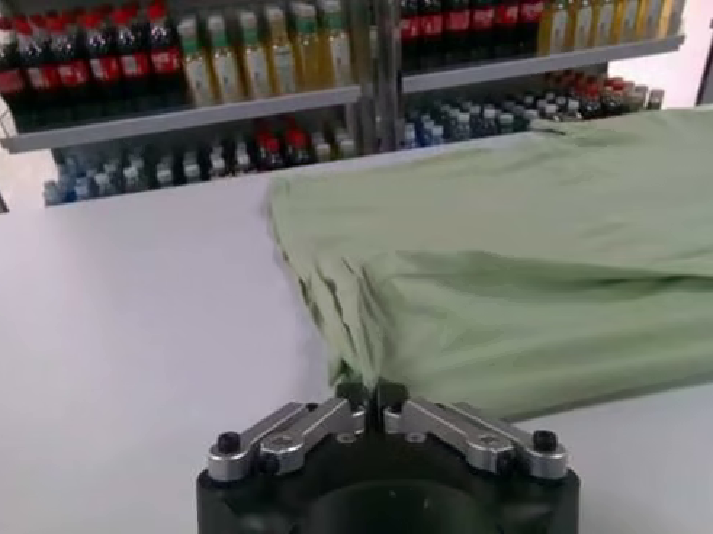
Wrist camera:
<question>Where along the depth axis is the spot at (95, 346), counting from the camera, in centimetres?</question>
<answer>roughly 27.7 cm</answer>
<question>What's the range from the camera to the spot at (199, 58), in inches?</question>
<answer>roughly 46.1 in</answer>
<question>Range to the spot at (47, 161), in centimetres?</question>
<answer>roughly 152.5 cm</answer>
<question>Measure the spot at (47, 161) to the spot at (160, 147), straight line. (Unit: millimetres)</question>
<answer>roughly 414 mm</answer>
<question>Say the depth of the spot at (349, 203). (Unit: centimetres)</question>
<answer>roughly 42.0 cm</answer>
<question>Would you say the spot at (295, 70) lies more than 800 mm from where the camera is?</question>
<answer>yes</answer>
